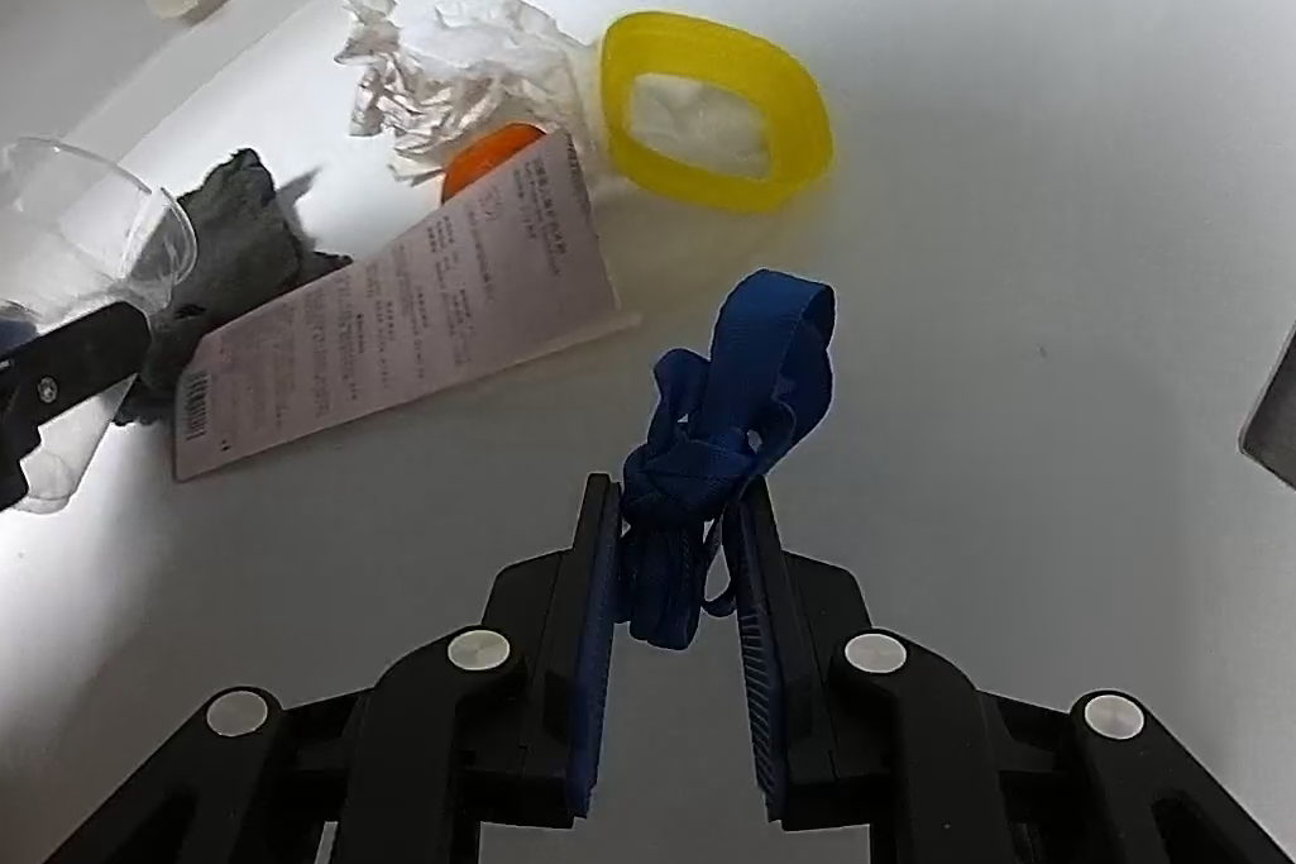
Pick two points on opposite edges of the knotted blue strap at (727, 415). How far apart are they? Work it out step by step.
Physical size ≈ 6.1 cm
Edges: (629, 623), (793, 278)
Size in the image = √((793 − 629)² + (623 − 278)²) = 382 px
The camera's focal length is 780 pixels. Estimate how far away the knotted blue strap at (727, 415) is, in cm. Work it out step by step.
Distance = focal length × physical size ÷ size in the image = 780 × 6.1 ÷ 382 = 12.5 cm
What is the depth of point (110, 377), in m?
0.151
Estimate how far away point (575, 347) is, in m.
0.222
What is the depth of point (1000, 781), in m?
0.062
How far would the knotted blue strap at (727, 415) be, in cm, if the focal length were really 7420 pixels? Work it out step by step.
Distance = focal length × physical size ÷ size in the image = 7420 × 6.1 ÷ 382 = 118.5 cm
